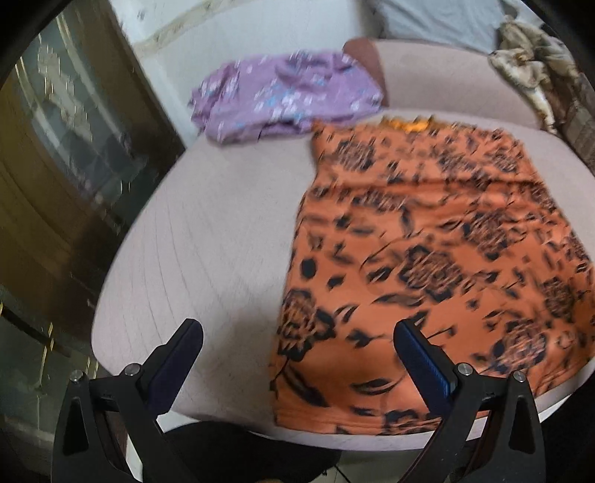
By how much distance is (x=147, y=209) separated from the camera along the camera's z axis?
46.7 cm

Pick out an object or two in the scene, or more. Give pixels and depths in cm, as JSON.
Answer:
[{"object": "purple flowered garment", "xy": [283, 93], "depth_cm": 44.0}, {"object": "pink quilted seat", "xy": [208, 238], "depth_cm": 32.6}]

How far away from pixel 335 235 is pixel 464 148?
0.31 meters

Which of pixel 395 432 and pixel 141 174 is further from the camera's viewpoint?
pixel 141 174

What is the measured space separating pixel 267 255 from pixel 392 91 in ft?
1.93

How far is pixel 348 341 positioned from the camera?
0.601 feet

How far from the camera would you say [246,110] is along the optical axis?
445mm

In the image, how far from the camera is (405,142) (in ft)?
1.10

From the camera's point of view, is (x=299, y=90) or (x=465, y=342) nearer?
(x=465, y=342)

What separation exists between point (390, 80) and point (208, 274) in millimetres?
661

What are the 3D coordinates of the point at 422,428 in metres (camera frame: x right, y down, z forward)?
(0.104, 0.143, 0.126)

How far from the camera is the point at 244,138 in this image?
0.48m

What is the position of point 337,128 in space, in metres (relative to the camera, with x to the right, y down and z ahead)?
(0.074, -0.233, 0.370)

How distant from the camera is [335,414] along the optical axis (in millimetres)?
151

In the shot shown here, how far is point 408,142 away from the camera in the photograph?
1.089ft

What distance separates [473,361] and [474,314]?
4.9cm

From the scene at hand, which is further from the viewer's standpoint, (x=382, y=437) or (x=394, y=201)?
(x=394, y=201)

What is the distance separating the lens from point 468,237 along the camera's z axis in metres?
0.21
